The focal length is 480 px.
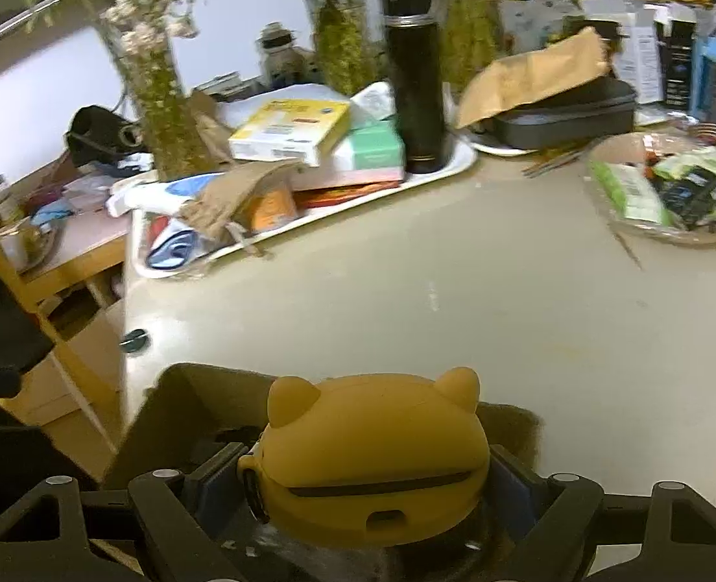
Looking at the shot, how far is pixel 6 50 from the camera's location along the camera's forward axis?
0.803m

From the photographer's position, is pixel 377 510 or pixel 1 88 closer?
pixel 377 510

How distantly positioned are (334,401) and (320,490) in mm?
21

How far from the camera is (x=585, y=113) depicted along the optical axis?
20.71 inches

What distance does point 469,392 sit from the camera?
112mm

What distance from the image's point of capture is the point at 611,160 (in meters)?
0.530

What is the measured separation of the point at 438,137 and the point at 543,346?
30.6cm

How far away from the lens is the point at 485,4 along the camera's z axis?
2.079 ft

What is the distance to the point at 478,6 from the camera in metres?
0.635

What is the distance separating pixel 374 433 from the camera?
10.3 cm

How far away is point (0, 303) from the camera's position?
0.547 metres

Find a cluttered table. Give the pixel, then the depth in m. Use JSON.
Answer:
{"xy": [438, 302], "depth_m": 0.422}

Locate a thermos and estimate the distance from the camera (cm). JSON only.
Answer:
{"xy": [416, 81], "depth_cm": 51.6}

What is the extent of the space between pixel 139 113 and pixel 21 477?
0.541 metres

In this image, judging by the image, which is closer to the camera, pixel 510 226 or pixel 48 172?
pixel 510 226

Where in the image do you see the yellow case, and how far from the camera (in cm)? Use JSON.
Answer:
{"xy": [373, 457], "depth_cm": 10.2}

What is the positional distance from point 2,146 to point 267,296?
0.981 meters

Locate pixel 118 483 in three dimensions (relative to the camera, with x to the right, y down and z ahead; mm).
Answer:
(-147, 114, 253)

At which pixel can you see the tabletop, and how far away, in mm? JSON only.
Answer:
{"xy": [503, 315], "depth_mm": 398}

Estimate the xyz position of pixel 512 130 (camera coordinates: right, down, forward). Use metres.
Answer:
(0.186, -0.199, 0.551)

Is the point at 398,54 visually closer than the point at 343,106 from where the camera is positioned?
Yes
